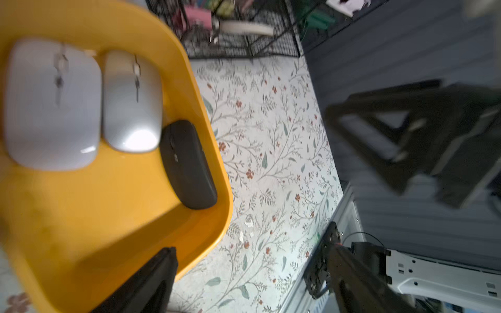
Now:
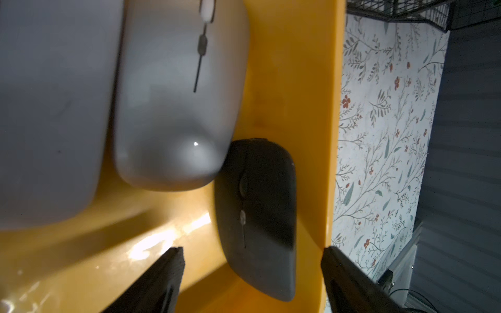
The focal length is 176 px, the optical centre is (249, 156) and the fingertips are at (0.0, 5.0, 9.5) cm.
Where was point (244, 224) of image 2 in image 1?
[178, 161]
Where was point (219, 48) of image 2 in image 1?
[145, 84]
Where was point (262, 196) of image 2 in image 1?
[181, 142]
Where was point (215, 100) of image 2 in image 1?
[148, 105]
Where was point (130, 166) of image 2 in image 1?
[113, 141]
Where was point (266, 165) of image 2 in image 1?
[180, 128]
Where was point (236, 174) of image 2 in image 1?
[168, 138]
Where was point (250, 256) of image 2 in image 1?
[185, 177]
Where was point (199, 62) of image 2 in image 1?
[137, 91]
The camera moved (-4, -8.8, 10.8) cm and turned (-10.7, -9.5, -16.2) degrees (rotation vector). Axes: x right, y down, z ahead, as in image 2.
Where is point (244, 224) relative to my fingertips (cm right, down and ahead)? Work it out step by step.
In image 1: (178, 161)
Lens distortion: small
With the camera's turn undone = (178, 161) rotated by (10.7, 9.5, 16.2) degrees = (215, 113)
Disparity in y = 113 - 224 = -111 px
Pixels from centre = 113 - 156 = -43 px
Depth = (focal length · move down - pixels from centre · move ahead) / disparity = (176 · (-8.8) - (-43) · 10.8) / (-111) = (-1548.8 - (-464.4)) / (-111) = -1084.4 / (-111) = 9.8 cm
Right of the camera ≈ -0.3 cm
Down from the camera ≈ 3.6 cm
From the fingertips = (right, down, depth) - fingertips = (-0.3, 3.6, 9.8) - (0.0, 5.0, 9.5) = (-0.3, -1.4, 0.3) cm
Would the fingertips close on that exact spot? maybe
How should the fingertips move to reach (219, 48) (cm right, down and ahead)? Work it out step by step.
In image 1: (145, 84)
Lens distortion: small, but non-square pixels can throw off triangulation
Depth ≈ 8.1 cm
Right of the camera ≈ -1.4 cm
Down from the camera ≈ -4.7 cm
From the fingertips = (right, down, depth) - fingertips = (-1.4, -4.7, 8.1) - (0.0, 5.0, 9.5) = (-1.4, -9.7, -1.4) cm
Would the fingertips close on that exact spot? no
